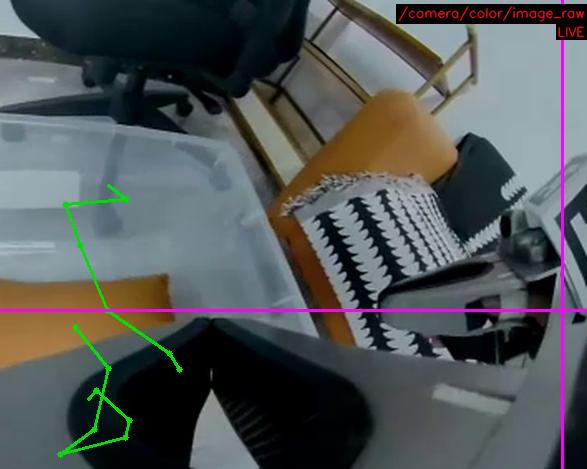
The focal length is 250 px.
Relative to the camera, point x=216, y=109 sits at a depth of 54.5 cm.
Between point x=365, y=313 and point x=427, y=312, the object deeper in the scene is point x=365, y=313.
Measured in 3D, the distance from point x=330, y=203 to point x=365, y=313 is 20.4 cm.
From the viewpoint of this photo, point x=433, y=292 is 16.4 cm away.
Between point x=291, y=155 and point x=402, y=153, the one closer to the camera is point x=402, y=153.
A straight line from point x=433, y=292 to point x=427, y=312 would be 1.4 cm long.
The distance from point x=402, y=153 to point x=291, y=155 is 56.3 cm.
